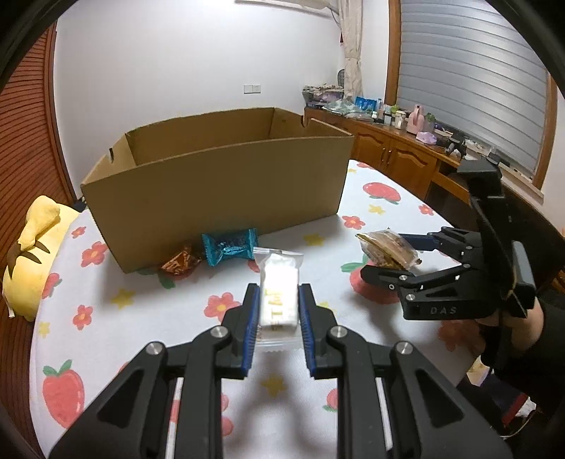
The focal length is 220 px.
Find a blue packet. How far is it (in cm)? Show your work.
Pixel: (238, 244)
Edges: (204, 250), (257, 244)
Size in pixels = √((257 - 204)² + (250 - 244)²) = 53 px
True size ≈ 6.1 cm
Depth = focal length · true size / size in pixels = 220 · 6.1 / 53 = 25.3 cm
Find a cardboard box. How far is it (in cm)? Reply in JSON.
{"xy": [179, 179], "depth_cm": 17.9}
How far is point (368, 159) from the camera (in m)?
1.530
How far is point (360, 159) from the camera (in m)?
1.622
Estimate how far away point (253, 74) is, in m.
1.657
